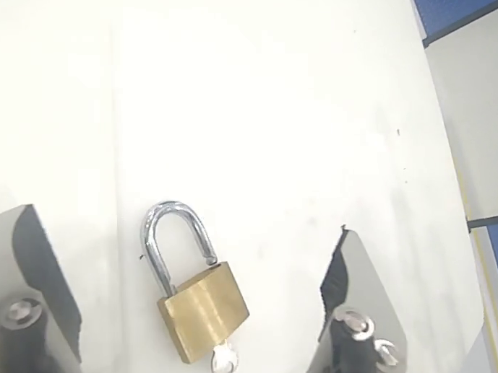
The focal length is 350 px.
To be placed on the padlock, does the silver shackle have to go down or up in the frame?
down

Which way should someone move the silver shackle so it appears centred left-to-right in the photo, with the camera unchanged?
right

